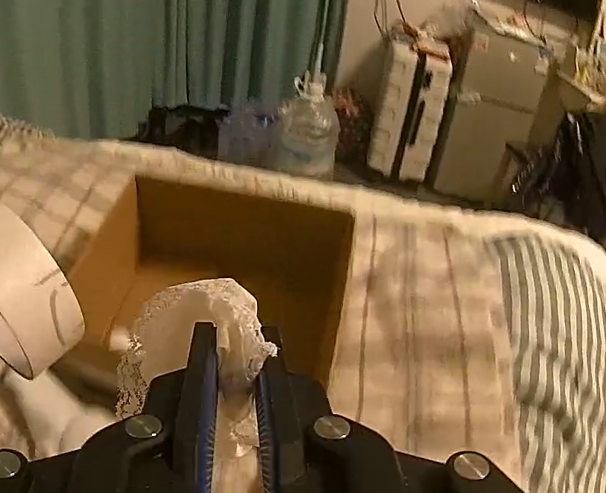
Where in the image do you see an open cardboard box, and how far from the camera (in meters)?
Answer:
235,234, 0.46 meters
